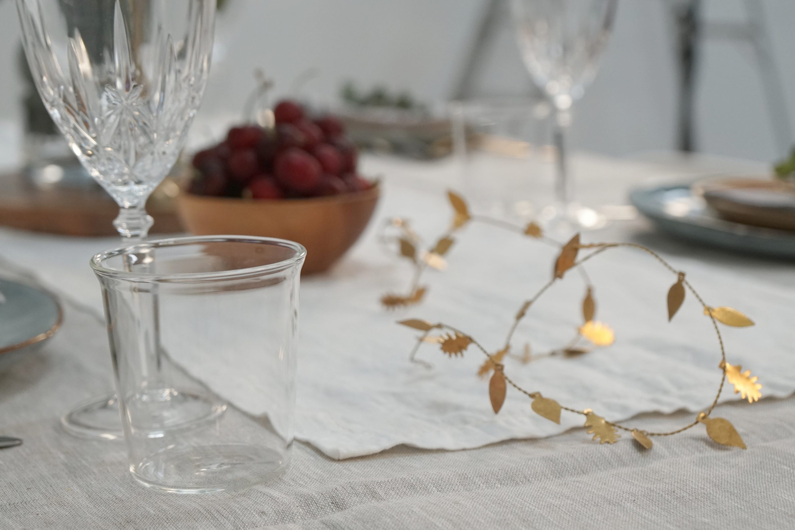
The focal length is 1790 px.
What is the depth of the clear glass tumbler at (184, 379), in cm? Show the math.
Edge pixels: (197, 237), (197, 492)
Physical size ≈ 10.5 cm
Size in the image = 492 - 237 = 255 px
Depth = focal length × physical size / size in the image = 1790 × 10.5 / 255 = 73.7 cm
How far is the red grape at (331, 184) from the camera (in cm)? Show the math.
Edge pixels: (314, 189), (348, 189)
Physical size ≈ 2.0 cm
Size in the image = 348 - 314 = 34 px
Depth = focal length × physical size / size in the image = 1790 × 2.0 / 34 = 105.3 cm
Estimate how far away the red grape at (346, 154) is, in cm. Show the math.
Edge pixels: (341, 138), (354, 171)
Physical size ≈ 2.1 cm
Size in the image = √((354 - 341)² + (171 - 138)²) = 35 px
Depth = focal length × physical size / size in the image = 1790 × 2.1 / 35 = 107.4 cm
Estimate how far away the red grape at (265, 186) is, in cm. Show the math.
Edge pixels: (247, 189), (281, 189)
Physical size ≈ 1.9 cm
Size in the image = 281 - 247 = 34 px
Depth = focal length × physical size / size in the image = 1790 × 1.9 / 34 = 100.0 cm
